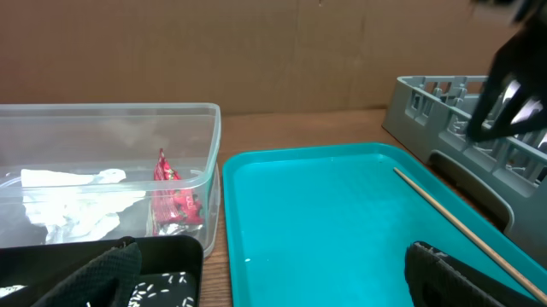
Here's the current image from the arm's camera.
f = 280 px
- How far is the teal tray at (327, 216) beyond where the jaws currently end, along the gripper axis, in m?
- 0.205 m
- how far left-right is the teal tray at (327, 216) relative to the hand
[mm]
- right 67 mm
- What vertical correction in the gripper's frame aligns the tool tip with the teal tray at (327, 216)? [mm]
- down 148 mm
